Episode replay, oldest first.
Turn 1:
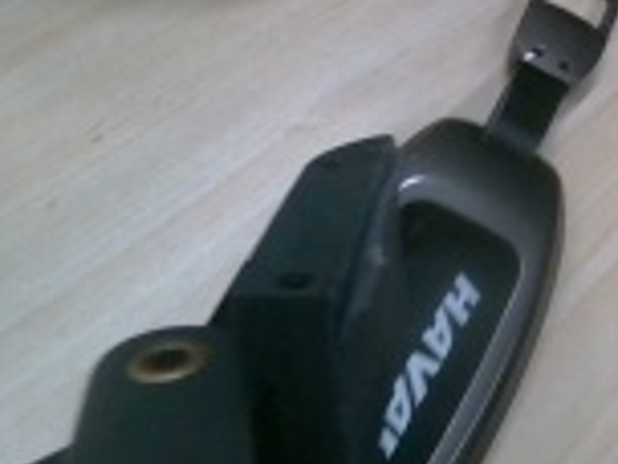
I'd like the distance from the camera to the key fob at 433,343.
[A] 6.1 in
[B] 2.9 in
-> [A] 6.1 in
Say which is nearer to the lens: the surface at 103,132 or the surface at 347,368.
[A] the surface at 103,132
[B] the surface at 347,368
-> [B] the surface at 347,368
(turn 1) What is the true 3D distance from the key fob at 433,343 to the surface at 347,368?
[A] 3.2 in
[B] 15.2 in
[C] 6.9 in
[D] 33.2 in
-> [A] 3.2 in
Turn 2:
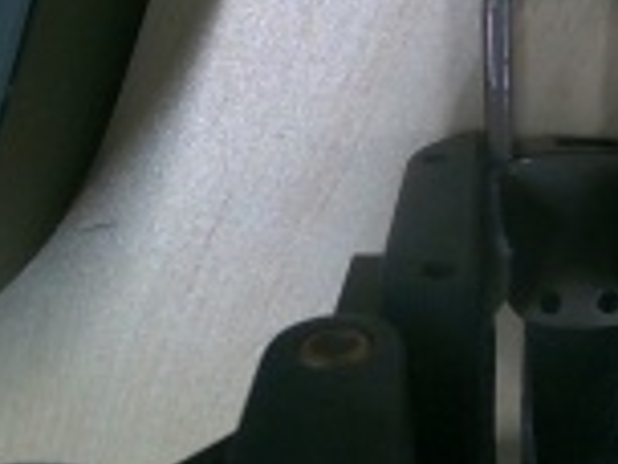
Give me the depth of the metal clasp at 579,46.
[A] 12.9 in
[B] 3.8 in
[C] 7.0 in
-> [B] 3.8 in
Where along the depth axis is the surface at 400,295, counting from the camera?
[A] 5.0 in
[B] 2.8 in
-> [B] 2.8 in
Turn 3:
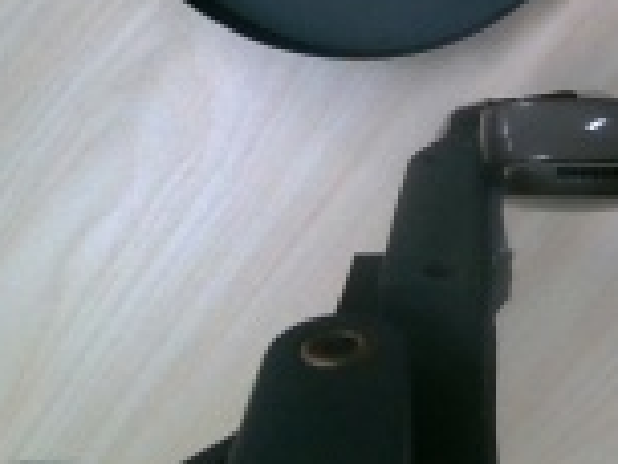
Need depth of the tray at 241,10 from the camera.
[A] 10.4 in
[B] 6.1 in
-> [A] 10.4 in
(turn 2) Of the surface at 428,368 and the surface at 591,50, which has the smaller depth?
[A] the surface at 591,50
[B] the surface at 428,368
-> [B] the surface at 428,368
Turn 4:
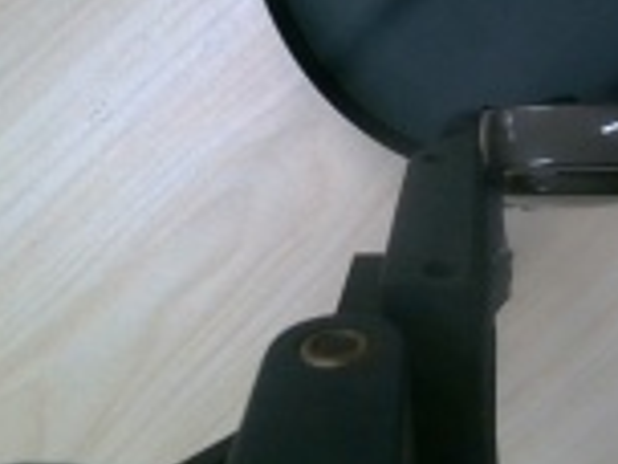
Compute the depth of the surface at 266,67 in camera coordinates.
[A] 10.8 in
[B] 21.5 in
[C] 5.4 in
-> [A] 10.8 in
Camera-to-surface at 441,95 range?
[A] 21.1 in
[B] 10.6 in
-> [B] 10.6 in
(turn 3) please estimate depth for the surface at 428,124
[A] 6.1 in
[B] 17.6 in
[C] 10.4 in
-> [C] 10.4 in
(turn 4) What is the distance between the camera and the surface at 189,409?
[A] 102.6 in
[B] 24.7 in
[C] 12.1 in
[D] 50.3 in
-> [C] 12.1 in
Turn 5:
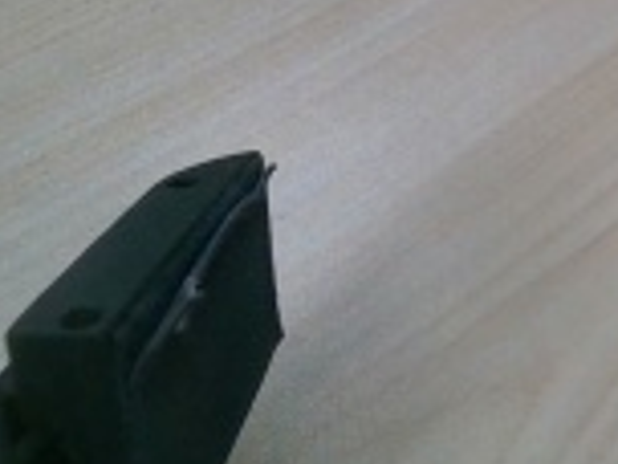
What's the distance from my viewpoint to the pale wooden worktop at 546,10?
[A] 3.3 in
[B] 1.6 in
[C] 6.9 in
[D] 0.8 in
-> [C] 6.9 in
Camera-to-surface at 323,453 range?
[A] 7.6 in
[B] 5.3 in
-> [B] 5.3 in
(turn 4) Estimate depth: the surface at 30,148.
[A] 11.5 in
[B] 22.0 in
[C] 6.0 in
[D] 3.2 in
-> [A] 11.5 in
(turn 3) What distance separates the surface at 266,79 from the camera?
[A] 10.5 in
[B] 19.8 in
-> [A] 10.5 in
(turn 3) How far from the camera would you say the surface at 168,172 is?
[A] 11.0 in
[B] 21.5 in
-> [A] 11.0 in
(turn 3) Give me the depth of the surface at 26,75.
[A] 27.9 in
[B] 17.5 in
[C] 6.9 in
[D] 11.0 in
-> [D] 11.0 in
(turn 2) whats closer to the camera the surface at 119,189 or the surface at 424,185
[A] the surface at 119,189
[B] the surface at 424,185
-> [B] the surface at 424,185
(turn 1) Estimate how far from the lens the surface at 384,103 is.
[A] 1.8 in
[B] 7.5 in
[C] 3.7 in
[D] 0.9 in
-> [B] 7.5 in
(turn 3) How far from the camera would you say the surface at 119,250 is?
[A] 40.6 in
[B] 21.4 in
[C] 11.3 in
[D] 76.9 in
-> [C] 11.3 in
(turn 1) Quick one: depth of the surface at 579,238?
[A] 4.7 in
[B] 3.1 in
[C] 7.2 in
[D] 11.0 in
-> [C] 7.2 in
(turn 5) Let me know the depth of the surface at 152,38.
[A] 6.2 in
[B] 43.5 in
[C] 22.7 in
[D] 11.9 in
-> [A] 6.2 in
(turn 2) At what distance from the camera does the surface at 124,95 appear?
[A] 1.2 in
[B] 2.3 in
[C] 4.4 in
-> [C] 4.4 in
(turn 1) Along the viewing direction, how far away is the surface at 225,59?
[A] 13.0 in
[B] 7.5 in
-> [B] 7.5 in
